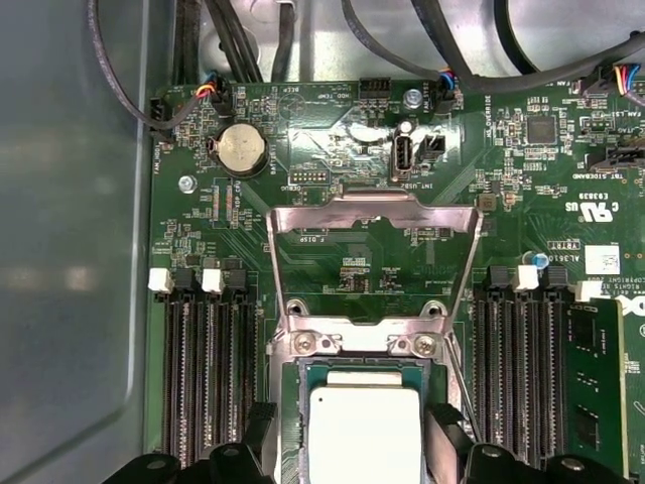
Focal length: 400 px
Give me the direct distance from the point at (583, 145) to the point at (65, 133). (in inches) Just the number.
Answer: 7.4
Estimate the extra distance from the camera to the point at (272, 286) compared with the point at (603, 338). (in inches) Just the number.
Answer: 1.3
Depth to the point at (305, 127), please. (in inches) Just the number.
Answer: 6.6
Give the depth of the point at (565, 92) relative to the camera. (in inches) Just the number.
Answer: 6.4
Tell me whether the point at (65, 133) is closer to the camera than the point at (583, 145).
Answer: yep
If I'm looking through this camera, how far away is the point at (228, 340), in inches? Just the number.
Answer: 6.3
